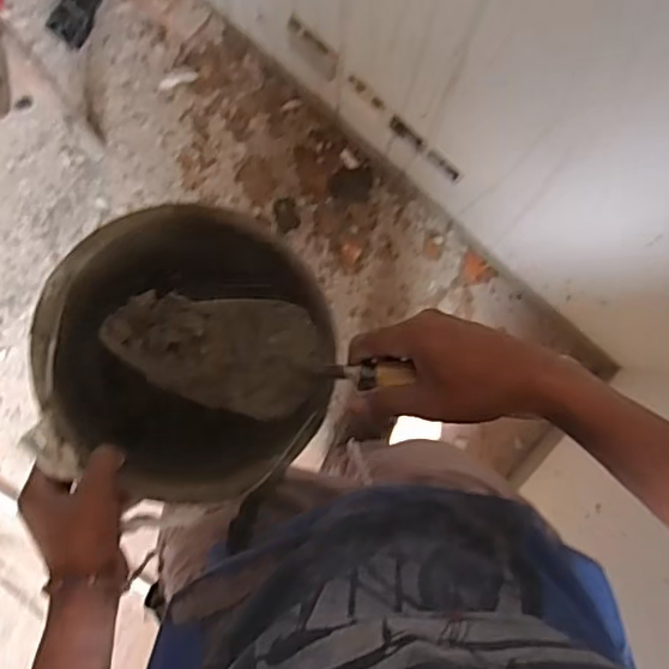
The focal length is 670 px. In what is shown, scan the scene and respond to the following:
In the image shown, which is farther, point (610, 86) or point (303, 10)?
point (303, 10)

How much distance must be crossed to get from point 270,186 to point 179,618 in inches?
45.02

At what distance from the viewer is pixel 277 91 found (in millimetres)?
1469

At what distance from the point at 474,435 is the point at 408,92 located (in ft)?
2.49

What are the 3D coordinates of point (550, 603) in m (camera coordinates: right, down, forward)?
(0.140, 0.175, 0.435)

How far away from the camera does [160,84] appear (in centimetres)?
145.8

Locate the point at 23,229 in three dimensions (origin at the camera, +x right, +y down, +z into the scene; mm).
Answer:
(-680, -229, 1466)

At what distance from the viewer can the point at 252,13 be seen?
4.159 feet

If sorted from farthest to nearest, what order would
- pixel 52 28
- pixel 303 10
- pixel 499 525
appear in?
pixel 52 28
pixel 303 10
pixel 499 525

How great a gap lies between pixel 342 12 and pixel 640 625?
1.06 m

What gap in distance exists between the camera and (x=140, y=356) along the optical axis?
460 mm

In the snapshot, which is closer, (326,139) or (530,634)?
(530,634)

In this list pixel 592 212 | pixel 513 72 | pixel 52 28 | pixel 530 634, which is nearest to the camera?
pixel 530 634

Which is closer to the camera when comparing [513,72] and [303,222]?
[513,72]

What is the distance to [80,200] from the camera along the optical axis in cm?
146.6

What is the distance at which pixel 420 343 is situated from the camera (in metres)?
0.46

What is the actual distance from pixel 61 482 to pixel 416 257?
1.10 metres

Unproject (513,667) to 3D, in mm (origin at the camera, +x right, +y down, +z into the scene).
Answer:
(83, 155, 312)

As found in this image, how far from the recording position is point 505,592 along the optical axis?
0.43 meters

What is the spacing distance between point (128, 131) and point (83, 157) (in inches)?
4.44

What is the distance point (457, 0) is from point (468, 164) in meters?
0.40

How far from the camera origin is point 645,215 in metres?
0.90

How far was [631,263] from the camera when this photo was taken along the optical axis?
40.00 inches
